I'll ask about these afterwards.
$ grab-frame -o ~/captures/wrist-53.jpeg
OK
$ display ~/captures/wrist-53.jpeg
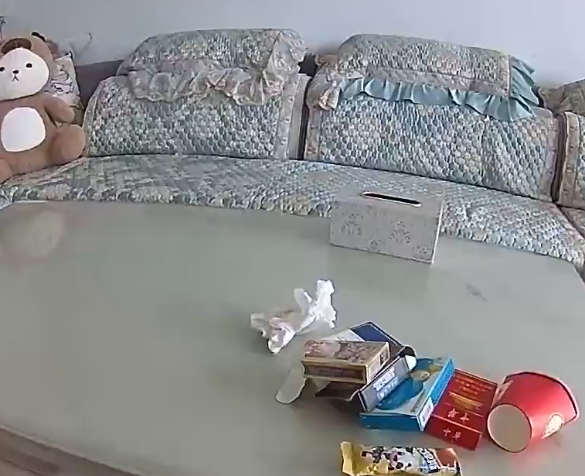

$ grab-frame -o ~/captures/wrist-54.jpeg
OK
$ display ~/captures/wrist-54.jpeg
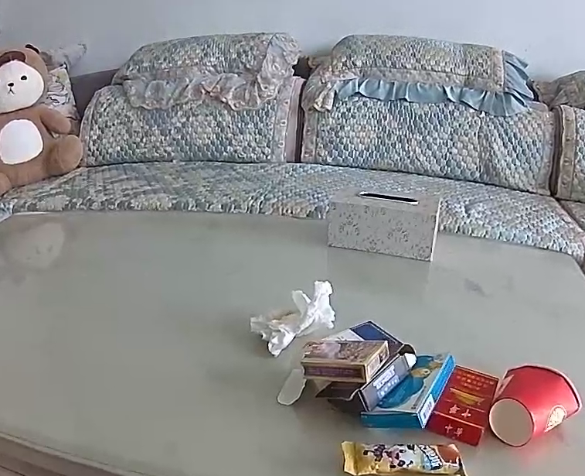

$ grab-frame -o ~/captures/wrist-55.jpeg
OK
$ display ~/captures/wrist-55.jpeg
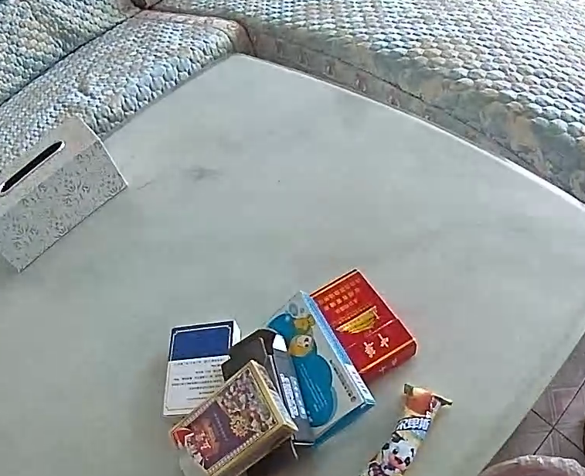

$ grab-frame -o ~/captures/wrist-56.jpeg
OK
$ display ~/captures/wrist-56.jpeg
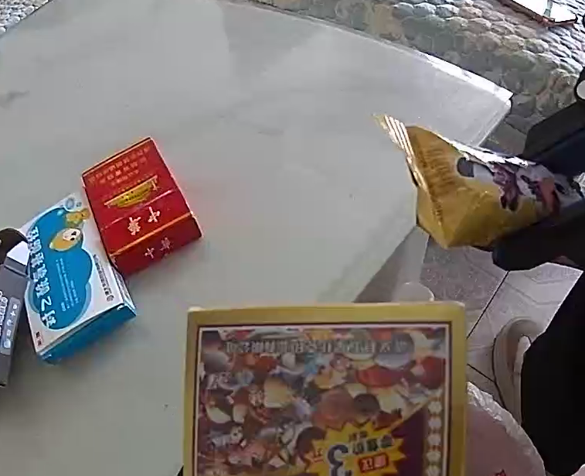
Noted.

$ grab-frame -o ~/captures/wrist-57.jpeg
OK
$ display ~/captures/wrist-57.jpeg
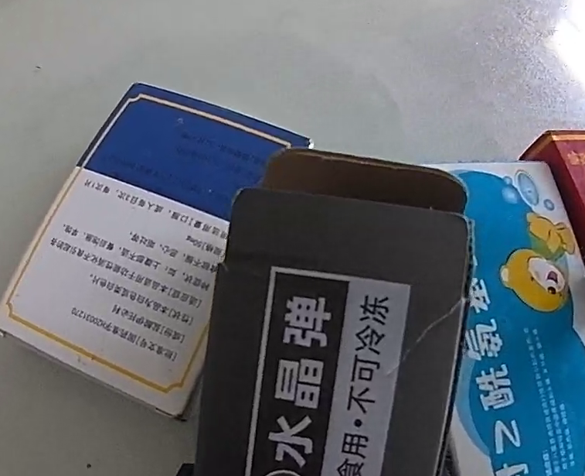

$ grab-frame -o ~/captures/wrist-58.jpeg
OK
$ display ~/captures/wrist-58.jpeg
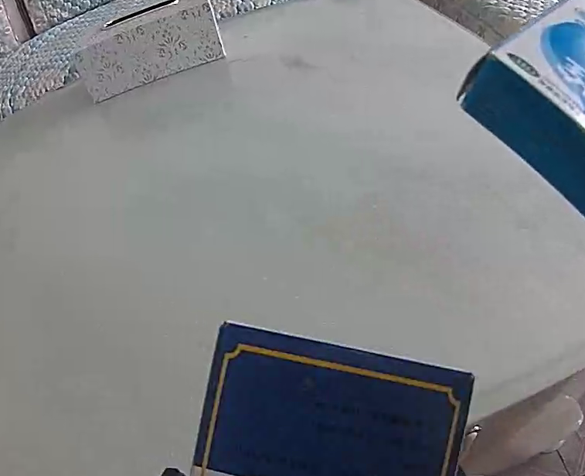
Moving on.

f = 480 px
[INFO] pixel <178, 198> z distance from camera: 42.1 cm
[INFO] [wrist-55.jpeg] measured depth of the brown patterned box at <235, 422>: 30.4 cm
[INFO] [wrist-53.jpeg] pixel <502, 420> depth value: 39.9 cm
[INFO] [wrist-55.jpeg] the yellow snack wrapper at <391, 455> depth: 29.8 cm
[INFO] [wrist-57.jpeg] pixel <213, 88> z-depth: 17.0 cm
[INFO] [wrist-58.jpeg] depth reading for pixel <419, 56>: 53.1 cm
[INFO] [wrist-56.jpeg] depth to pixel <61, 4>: 61.6 cm
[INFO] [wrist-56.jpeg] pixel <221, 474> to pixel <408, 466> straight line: 3.8 cm
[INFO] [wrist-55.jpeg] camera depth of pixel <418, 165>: 52.3 cm
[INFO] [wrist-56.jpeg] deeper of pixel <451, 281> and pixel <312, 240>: pixel <451, 281>
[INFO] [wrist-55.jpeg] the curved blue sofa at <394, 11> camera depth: 94.5 cm
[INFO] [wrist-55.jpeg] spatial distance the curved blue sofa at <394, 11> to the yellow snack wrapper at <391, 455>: 93.3 cm
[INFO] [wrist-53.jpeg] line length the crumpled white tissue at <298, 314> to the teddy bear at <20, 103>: 175.6 cm
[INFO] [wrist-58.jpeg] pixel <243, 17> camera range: 71.1 cm
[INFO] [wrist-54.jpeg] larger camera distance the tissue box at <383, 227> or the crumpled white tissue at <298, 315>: the tissue box
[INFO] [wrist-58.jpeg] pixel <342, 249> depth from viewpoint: 34.5 cm
